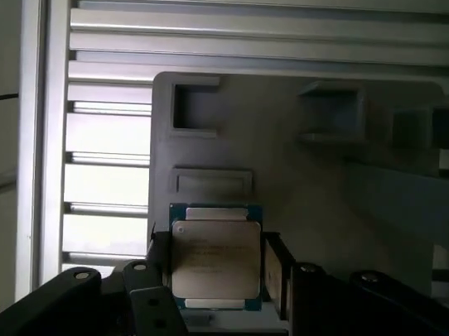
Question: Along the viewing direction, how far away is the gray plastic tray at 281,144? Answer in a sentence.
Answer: The camera's distance to the gray plastic tray at 281,144 comes out to 244 millimetres.

